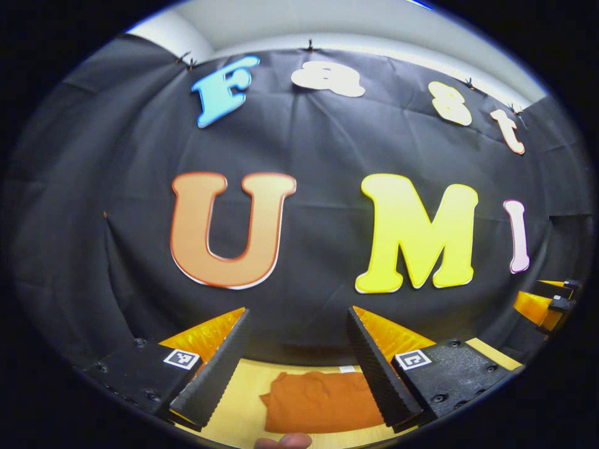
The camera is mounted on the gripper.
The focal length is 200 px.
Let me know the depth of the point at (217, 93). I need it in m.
Around 0.403 m.
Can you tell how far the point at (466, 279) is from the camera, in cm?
About 33.5 cm from the camera.
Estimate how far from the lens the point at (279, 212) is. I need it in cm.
37.2 cm from the camera.
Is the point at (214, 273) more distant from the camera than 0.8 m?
no
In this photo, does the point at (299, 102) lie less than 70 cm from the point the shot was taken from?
yes
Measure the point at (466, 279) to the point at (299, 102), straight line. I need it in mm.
Around 638 mm.
